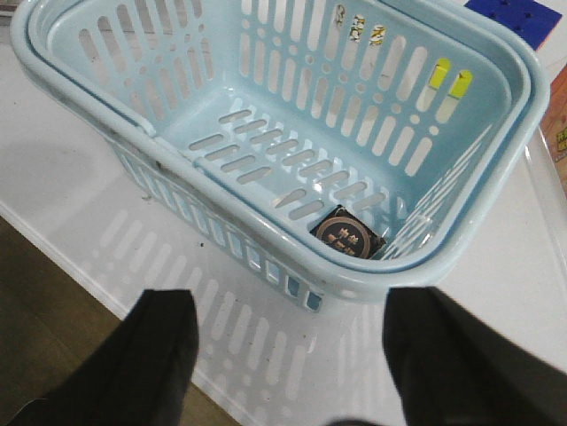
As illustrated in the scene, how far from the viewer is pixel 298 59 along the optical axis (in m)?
0.421

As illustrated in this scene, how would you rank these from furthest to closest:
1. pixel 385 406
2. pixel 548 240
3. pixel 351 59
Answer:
pixel 548 240
pixel 351 59
pixel 385 406

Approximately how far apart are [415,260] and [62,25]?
0.895 feet

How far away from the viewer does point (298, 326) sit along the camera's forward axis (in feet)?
1.255

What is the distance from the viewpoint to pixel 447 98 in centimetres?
35.0

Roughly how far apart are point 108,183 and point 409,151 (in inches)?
11.67

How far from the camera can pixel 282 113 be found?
48.4 centimetres

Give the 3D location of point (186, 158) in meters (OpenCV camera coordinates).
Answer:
(-0.052, -0.024, 0.239)

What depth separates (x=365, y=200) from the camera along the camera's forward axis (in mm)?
441

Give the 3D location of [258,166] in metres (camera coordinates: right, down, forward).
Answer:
(-0.023, -0.038, 0.453)

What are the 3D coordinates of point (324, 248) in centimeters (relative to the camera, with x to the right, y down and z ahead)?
(2.2, 2.3, 21.5)

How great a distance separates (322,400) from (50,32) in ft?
1.104

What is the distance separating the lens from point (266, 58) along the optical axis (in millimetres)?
447

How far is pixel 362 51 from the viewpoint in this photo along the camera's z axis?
37.1 cm

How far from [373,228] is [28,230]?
326mm

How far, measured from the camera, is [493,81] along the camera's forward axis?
31.3 cm

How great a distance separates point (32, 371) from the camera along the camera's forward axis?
1055 mm

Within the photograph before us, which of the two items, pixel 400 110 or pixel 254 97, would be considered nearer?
pixel 400 110

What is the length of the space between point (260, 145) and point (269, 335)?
198 millimetres

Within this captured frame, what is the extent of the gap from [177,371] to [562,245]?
45.7 centimetres

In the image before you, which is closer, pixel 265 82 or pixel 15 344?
pixel 265 82

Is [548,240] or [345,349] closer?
[345,349]

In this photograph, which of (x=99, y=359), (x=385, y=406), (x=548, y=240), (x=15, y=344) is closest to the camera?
(x=99, y=359)
